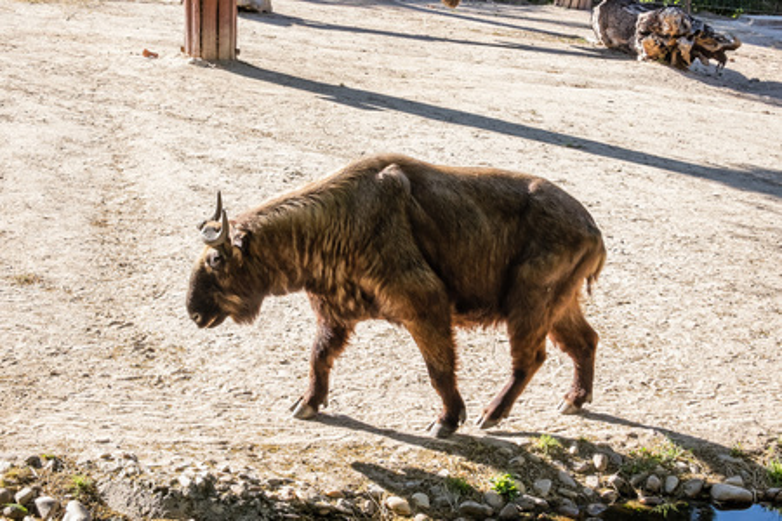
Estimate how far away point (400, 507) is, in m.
4.95
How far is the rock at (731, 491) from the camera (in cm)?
542.2
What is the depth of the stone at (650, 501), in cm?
538.3
